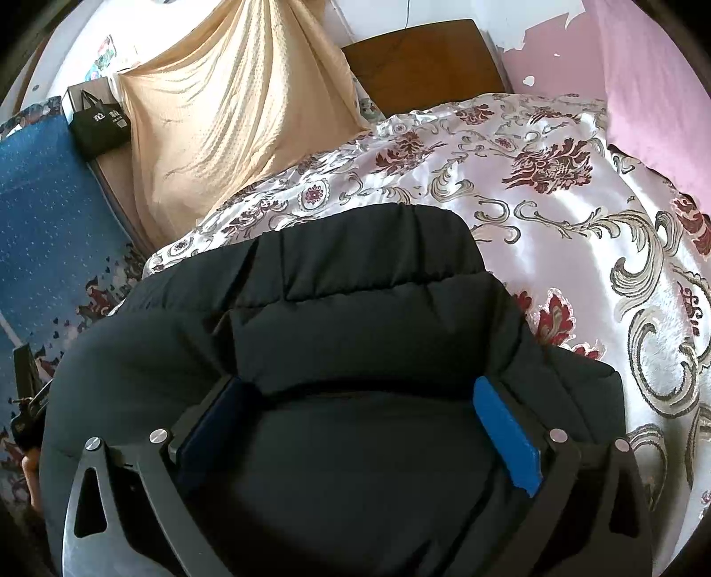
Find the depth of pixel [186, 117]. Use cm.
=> About 91.6 centimetres
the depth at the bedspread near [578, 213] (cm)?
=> About 18.1 centimetres
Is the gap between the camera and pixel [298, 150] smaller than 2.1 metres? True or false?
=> True
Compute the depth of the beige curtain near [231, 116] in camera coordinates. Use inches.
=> About 34.9 inches
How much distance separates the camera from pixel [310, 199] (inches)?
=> About 18.8 inches
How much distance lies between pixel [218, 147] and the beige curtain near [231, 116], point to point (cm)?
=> About 15.9 centimetres
